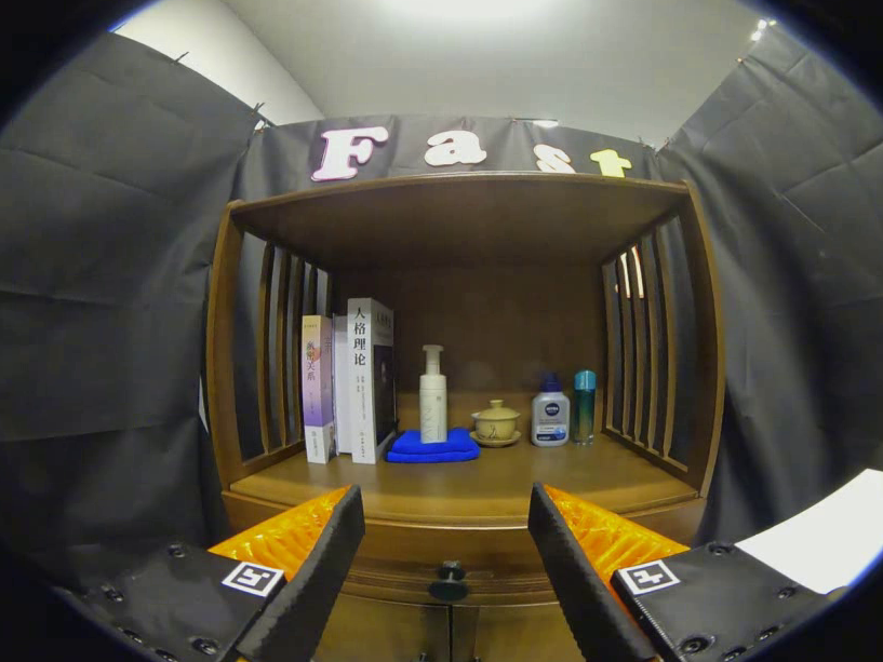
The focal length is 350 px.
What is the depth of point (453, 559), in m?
0.288
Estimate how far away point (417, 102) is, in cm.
179.9
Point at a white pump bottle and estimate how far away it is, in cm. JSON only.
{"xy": [431, 380], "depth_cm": 55.9}
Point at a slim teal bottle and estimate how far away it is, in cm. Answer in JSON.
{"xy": [586, 380], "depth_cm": 55.0}
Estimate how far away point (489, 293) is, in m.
0.666
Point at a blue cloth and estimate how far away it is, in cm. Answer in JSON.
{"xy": [456, 450], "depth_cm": 49.5}
